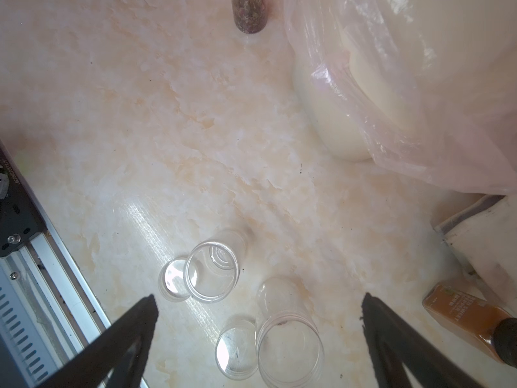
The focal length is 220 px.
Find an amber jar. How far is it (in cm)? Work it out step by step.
Position in the image: (513, 342)
Opposite edges: (477, 348), (500, 308)
Span in the image = sqrt((500 - 477)^2 + (348 - 308)^2) = 46 px
Physical span: about 4.8 cm
Depth = focal length * physical span / span in the image = 220 * 4.8 / 46 = 23.0 cm
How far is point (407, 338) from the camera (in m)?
0.070
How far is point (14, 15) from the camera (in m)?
0.355
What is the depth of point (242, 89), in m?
0.346
